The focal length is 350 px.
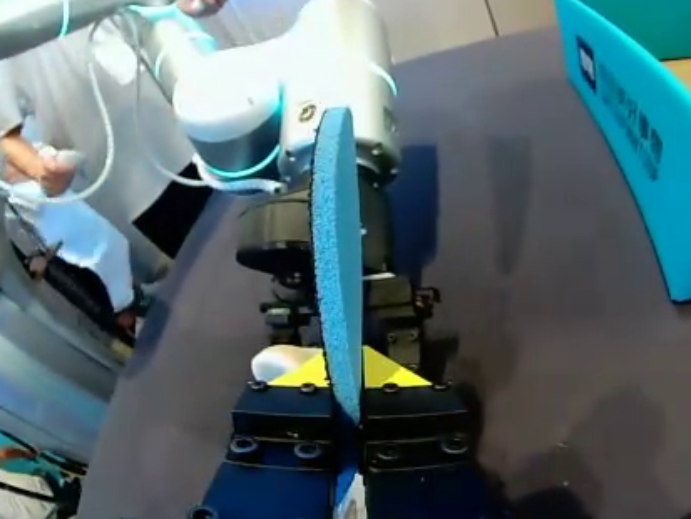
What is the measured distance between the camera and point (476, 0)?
1.245 meters

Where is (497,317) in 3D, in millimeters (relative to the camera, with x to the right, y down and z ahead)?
(118, 48, 257)

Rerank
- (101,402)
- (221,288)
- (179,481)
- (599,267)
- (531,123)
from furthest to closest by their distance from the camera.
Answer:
(101,402) > (221,288) > (531,123) > (179,481) > (599,267)

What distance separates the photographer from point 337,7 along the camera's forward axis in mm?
264

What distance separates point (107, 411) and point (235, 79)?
479 millimetres

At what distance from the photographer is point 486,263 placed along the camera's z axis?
289 mm

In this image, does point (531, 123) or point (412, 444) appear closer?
point (412, 444)

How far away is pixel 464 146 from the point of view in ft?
1.293

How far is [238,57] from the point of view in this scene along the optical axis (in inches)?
10.88

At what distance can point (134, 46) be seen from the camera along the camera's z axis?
1.431 ft

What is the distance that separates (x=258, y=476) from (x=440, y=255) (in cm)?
27.9

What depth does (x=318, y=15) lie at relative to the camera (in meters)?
0.265

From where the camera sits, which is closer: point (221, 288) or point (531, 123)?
point (531, 123)

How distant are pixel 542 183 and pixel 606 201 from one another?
7.1cm

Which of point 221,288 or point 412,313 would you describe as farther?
point 221,288

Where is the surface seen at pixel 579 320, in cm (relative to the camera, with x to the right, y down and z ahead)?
(17.3, 5.1, 21.9)

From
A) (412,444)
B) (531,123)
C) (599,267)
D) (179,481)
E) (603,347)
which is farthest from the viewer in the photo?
(531,123)

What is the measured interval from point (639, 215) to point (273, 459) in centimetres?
32.8

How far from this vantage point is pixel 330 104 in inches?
9.29

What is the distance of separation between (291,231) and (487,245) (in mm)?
196

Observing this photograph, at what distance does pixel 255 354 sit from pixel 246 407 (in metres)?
0.284

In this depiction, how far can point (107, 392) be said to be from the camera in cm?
64.8

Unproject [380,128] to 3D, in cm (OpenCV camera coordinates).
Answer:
(2.6, -9.5, 24.3)
